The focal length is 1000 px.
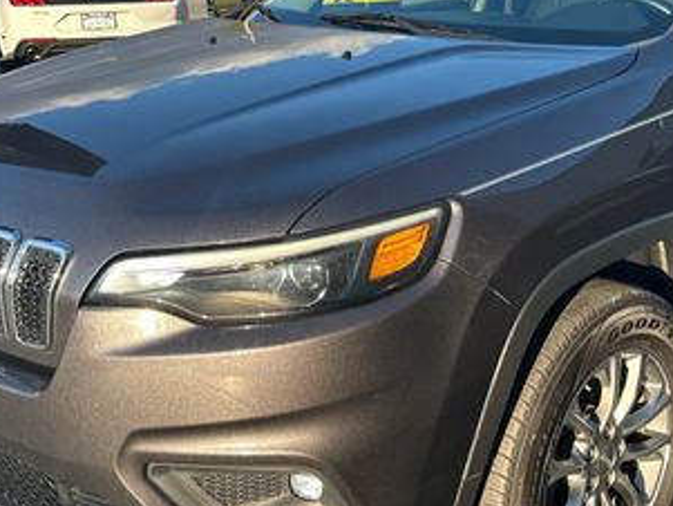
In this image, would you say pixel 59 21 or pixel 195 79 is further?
pixel 59 21

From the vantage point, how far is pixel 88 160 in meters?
2.11

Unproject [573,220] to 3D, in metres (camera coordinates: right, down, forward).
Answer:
(0.51, -0.07, 2.11)

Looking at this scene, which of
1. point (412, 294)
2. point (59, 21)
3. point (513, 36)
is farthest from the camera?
point (59, 21)

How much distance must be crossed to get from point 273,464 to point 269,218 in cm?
46

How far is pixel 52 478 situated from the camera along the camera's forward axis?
2.10m

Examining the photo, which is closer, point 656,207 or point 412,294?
point 412,294

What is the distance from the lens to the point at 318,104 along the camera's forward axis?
2.26m

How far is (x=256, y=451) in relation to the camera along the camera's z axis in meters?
1.89

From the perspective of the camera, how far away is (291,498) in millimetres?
1982

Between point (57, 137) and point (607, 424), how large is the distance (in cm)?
146

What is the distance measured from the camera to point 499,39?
110 inches

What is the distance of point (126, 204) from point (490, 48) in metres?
1.18

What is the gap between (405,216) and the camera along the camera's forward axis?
6.21ft

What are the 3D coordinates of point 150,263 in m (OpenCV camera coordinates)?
(-0.34, 0.02, 1.89)

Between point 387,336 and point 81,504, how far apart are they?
30.3 inches

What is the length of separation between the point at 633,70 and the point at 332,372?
3.70 feet

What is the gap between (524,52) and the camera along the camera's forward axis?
258cm

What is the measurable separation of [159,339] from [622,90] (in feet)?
4.00

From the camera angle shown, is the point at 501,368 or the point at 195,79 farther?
the point at 195,79

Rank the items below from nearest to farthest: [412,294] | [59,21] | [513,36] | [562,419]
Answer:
1. [412,294]
2. [562,419]
3. [513,36]
4. [59,21]

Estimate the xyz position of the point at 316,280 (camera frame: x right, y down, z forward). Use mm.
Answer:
(-36, 51, 1866)

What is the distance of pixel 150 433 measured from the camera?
1.91m
